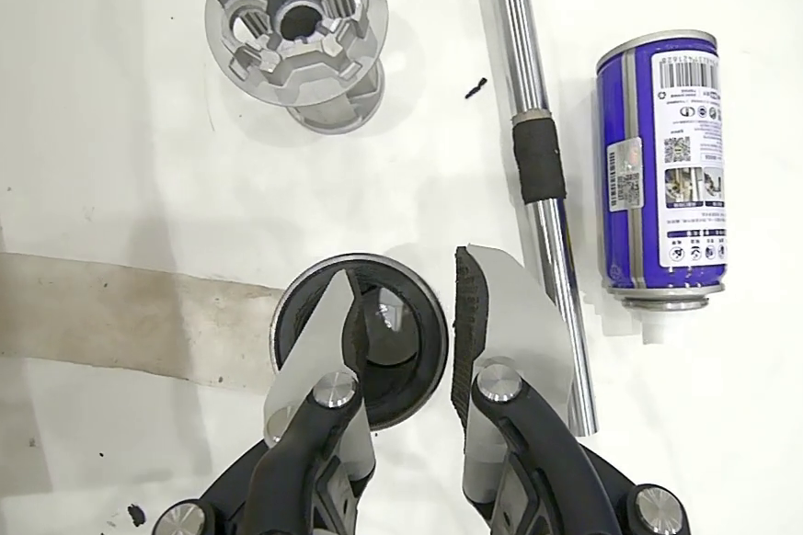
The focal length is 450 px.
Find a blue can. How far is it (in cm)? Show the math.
Location: (663, 220)
Edges: (657, 34), (666, 311)
Size in the image = √((666 − 657)² + (311 − 34)²) = 277 px
True size ≈ 9.8 cm
Distance = focal length × true size / size in the image = 450 × 9.8 / 277 = 15.9 cm
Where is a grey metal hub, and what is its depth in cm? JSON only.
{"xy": [295, 11], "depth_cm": 14.3}
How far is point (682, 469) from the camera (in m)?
0.20
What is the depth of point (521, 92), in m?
0.18
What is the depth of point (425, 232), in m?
0.19
